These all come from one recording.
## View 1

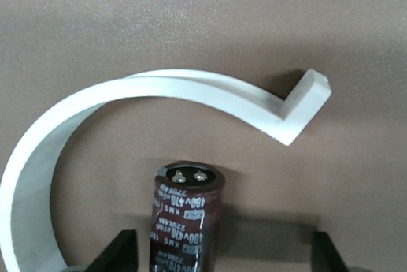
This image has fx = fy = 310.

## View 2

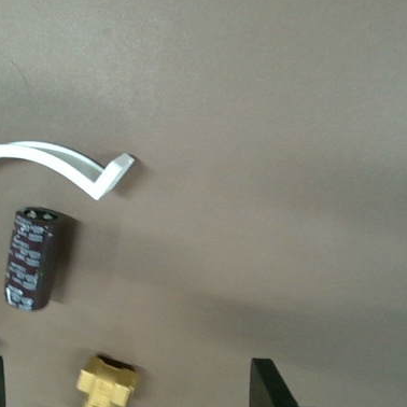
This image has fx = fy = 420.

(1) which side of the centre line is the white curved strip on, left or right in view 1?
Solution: left
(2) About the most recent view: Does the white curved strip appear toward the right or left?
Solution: left
